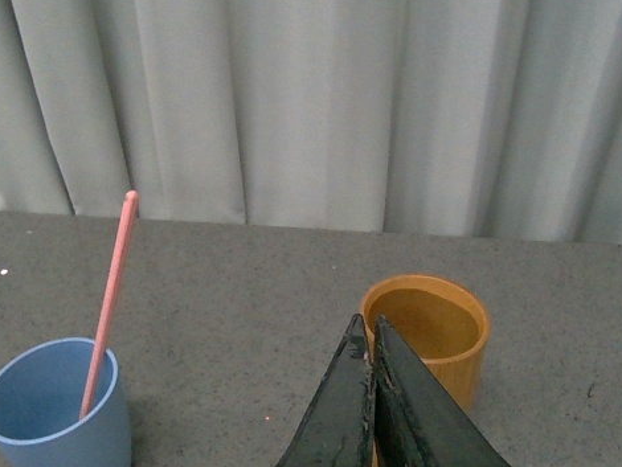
pixel (445, 447) camera distance = 7 centimetres
which farther pixel (189, 406) or pixel (205, 118) = pixel (205, 118)
more distant: pixel (283, 27) or pixel (334, 401) = pixel (283, 27)
